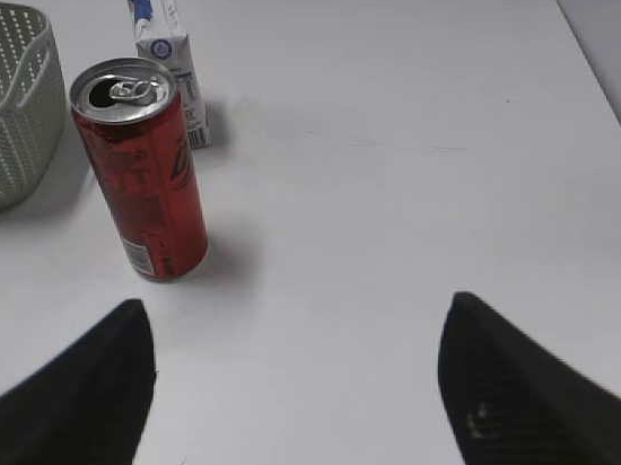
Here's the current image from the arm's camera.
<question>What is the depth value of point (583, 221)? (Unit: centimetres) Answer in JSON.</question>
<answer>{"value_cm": 41.5}</answer>
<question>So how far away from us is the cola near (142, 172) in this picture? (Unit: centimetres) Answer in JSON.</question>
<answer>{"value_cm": 28.7}</answer>
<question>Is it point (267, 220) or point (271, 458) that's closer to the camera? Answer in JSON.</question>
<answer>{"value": "point (271, 458)"}</answer>
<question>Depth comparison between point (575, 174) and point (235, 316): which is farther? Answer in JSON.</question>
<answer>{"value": "point (575, 174)"}</answer>
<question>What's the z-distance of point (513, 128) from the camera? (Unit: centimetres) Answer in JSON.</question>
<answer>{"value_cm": 47.8}</answer>
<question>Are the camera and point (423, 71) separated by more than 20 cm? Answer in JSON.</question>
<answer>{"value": true}</answer>
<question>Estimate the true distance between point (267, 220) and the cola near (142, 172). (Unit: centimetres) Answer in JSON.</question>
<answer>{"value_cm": 13.3}</answer>
